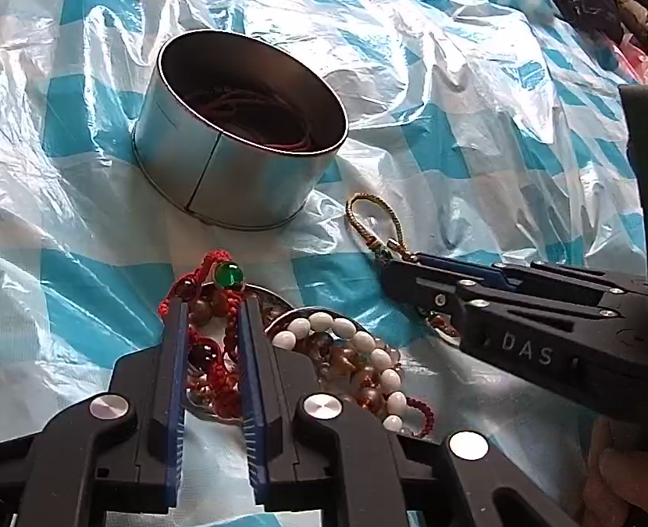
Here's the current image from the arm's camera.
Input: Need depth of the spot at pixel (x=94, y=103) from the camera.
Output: 21.4 cm
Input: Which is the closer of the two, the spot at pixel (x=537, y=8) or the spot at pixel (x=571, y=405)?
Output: The spot at pixel (x=571, y=405)
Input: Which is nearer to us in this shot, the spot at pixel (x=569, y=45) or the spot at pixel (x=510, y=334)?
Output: The spot at pixel (x=510, y=334)
